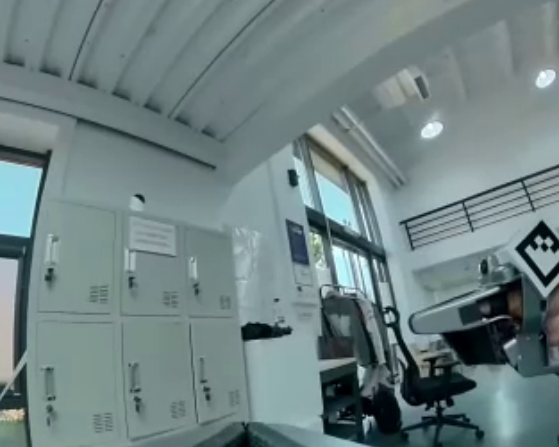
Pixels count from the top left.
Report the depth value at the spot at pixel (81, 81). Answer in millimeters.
1579 millimeters

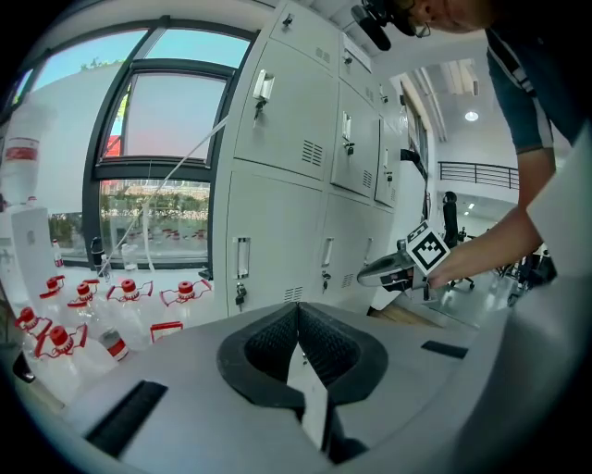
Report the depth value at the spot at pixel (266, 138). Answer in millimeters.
301 millimeters

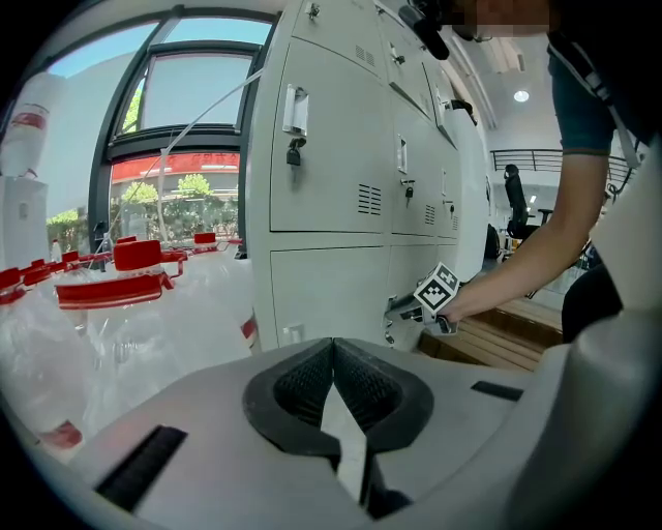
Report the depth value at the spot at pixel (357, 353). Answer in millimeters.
87 millimeters

